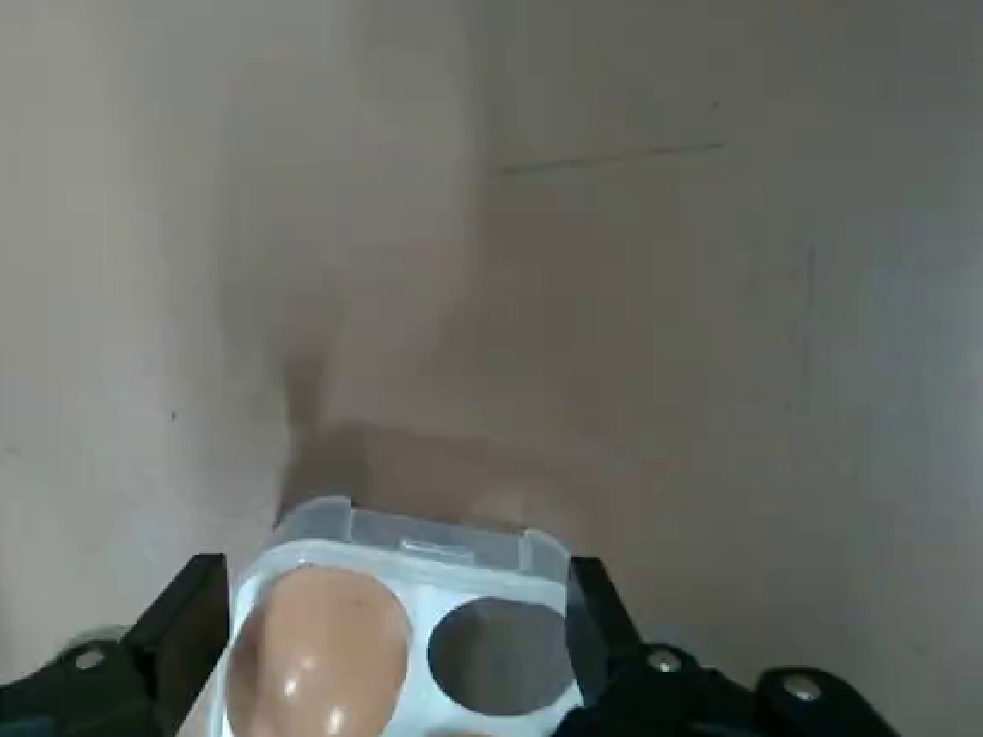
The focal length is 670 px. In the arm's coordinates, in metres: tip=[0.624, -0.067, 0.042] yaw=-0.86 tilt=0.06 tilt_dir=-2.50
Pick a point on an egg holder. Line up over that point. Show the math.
Egg holder: at (415, 536)
Going straight down, the gripper lands at: (405, 541)
Error right in the image ≈ 0.001 m
Error up in the image ≈ -0.005 m
Image right, in the arm's axes = (cos(yaw), sin(yaw)) = (cos(-0.86), sin(-0.86)) = (0.652, -0.758)
Image up, in the arm's axes = (-sin(yaw), cos(yaw)) = (0.758, 0.652)
Move = error right × image right + error up × image up = 0.001 × (0.652, -0.758) + (-0.005) × (0.758, 0.652) = (-0.003, -0.004) m
New position = tip + move = (0.624, -0.067) + (-0.003, -0.004) = (0.621, -0.071) m
Distance to move = √((-0.003)² + (-0.004)²) = 0.005 m
Lined up already (within 0.02 m)? 0.005 < 0.02, so yes
